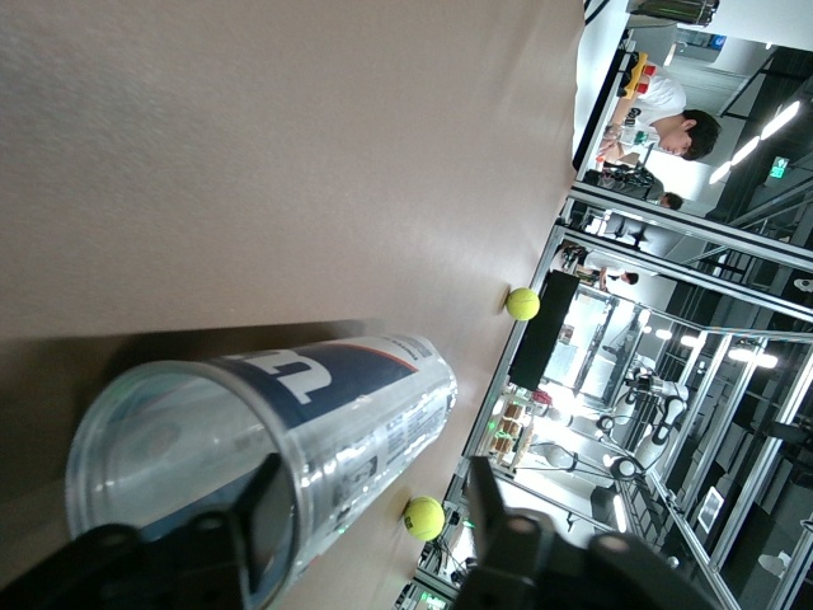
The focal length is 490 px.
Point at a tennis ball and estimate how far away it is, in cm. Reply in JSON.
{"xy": [424, 517], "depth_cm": 79.0}
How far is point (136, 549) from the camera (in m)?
0.105
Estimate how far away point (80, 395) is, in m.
0.136
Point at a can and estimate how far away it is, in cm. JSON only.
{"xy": [173, 439], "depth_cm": 16.6}
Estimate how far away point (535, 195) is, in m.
0.832
